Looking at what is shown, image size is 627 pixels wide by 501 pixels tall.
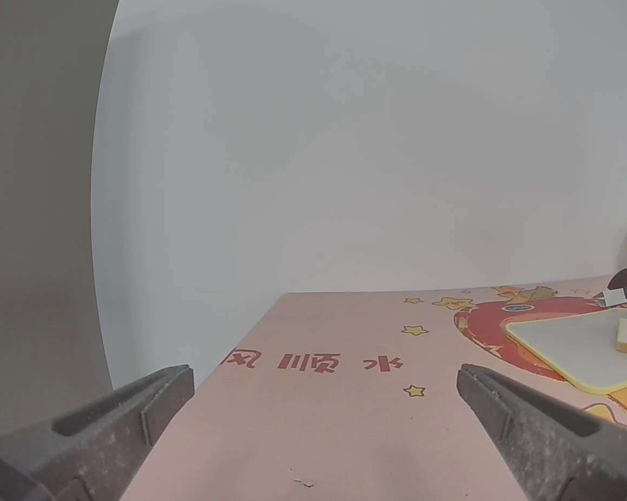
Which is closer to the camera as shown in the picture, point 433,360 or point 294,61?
point 433,360

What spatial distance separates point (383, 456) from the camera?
15.8 centimetres

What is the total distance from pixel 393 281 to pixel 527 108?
546 mm

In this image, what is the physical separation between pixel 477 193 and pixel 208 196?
59.2 centimetres

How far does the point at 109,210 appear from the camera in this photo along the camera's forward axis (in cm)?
61.5

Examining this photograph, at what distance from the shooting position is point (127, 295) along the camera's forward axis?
62.0 centimetres

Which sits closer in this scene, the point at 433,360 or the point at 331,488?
the point at 331,488

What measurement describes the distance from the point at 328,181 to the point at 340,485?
0.52 m

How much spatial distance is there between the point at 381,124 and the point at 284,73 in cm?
24.9

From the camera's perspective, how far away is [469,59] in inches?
21.04

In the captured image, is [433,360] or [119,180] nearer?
[433,360]

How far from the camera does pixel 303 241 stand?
587mm

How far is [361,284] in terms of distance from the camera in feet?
1.91

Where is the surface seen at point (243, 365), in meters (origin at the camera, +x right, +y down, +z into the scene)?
(-0.077, 0.126, 0.294)

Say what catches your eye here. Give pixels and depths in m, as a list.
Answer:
- distant cutting board (570,343): 0.272 m

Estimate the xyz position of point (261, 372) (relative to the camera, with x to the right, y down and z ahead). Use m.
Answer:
(-0.055, 0.127, 0.280)

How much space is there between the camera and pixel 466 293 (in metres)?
0.55

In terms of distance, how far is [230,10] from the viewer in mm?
561
